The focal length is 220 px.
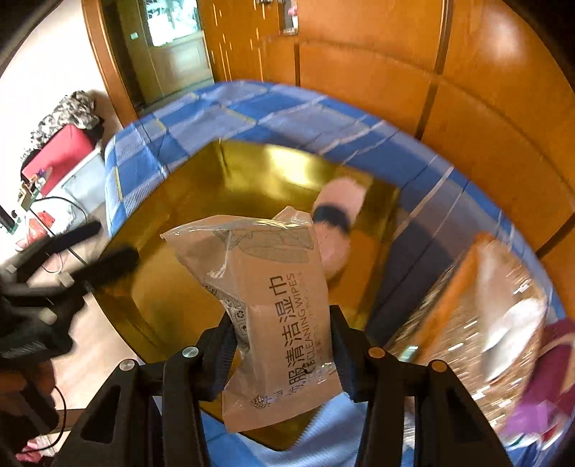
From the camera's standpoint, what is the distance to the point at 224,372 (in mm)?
78

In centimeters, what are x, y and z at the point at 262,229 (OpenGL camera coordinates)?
(-0.9, 1.0, -9.9)

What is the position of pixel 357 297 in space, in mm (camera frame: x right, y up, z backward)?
(75, -47, -208)

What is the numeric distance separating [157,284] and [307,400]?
0.22 metres

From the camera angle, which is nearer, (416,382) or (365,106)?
(416,382)

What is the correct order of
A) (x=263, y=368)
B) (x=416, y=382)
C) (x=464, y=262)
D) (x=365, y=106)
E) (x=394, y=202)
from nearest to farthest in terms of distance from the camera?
(x=416, y=382) < (x=263, y=368) < (x=464, y=262) < (x=394, y=202) < (x=365, y=106)

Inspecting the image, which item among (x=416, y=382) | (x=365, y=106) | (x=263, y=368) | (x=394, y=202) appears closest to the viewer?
(x=416, y=382)

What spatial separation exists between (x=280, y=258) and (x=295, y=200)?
0.644 ft

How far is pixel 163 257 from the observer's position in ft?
0.82

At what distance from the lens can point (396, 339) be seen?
0.14m

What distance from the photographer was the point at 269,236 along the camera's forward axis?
0.10 m

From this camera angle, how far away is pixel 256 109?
44.3 centimetres

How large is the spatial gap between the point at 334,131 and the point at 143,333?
439 mm

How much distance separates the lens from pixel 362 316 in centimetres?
16.5

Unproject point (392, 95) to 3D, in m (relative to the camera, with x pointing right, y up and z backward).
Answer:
(0.237, 0.335, -0.343)

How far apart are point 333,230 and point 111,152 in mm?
655

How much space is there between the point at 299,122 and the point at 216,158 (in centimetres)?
19.5

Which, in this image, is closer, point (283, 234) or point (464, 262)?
point (283, 234)

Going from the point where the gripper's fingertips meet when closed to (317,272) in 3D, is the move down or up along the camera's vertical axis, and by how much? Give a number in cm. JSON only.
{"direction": "up", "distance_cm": 2.6}

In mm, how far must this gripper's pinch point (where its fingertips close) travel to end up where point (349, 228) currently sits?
134

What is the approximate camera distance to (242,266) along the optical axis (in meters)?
0.09

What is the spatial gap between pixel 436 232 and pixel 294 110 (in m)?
0.39

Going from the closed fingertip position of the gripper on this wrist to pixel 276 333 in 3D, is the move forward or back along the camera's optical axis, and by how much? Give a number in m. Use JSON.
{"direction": "back", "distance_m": 0.038}

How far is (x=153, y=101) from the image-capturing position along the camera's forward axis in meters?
2.27

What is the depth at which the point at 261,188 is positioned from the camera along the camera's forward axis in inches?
11.72

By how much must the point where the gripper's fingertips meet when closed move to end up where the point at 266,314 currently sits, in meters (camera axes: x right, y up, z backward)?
(-0.008, 0.010, 0.039)

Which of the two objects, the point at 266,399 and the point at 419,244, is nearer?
the point at 266,399
